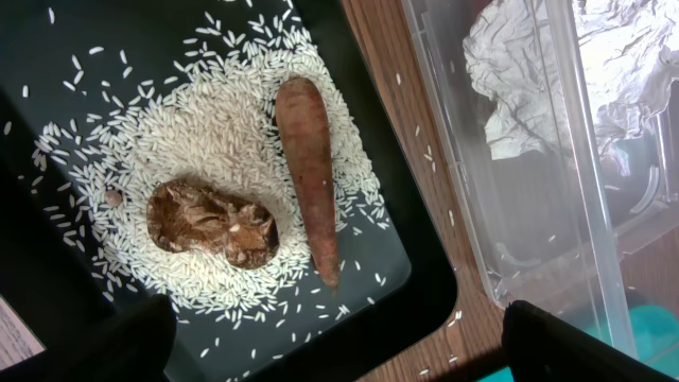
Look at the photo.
(1) In this picture, how far from the camera is the spot at x=425, y=80? Give it in m.
Solution: 0.214
(2) Which is more close to camera, the spot at x=41, y=326 or the spot at x=487, y=86?
Solution: spot at x=41, y=326
(3) I want to know how far the spot at x=209, y=109 is from the camera. Give it in m.
Solution: 0.184
(4) What is the distance between the camera and the carrot seen at x=309, y=174? Give it in m.
Solution: 0.183
(5) So how far away from us is the spot at x=214, y=357 in this picture? Give it in m.
Solution: 0.209
